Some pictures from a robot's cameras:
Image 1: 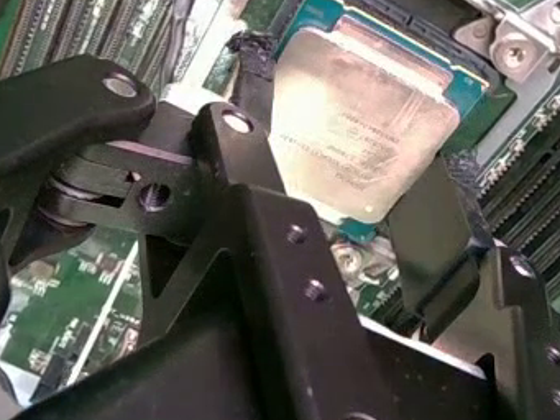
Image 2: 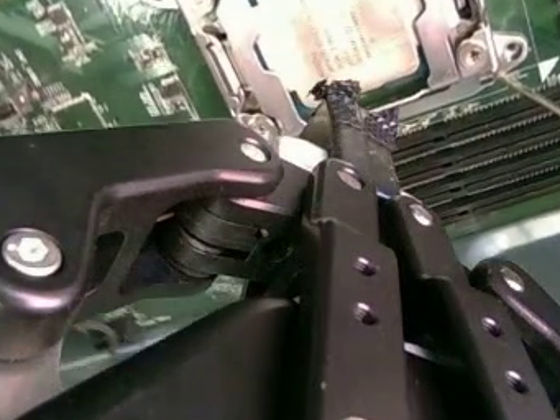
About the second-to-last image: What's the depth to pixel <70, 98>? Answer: Around 95 mm.
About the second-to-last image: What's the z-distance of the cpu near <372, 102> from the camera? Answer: Around 143 mm.
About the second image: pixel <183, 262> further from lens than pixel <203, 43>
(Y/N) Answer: N.
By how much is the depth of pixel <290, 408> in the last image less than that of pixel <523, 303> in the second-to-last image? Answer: 37 mm.
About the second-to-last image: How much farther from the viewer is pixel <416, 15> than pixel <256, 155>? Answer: Around 38 mm.
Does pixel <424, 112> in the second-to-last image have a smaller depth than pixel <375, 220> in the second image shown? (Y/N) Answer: N.
